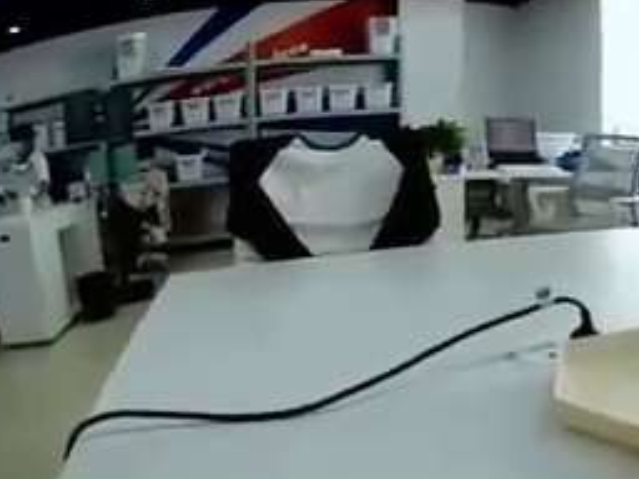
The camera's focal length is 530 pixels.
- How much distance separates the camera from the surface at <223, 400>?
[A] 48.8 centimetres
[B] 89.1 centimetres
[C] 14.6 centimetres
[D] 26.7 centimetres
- A
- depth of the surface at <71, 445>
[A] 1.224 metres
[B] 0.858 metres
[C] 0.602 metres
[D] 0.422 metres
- D
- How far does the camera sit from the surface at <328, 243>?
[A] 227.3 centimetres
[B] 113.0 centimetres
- B
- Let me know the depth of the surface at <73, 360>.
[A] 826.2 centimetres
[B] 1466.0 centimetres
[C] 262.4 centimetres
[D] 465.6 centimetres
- C
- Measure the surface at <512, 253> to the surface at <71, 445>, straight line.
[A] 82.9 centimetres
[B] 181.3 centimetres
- A
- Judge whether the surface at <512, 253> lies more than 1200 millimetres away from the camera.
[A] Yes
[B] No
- B
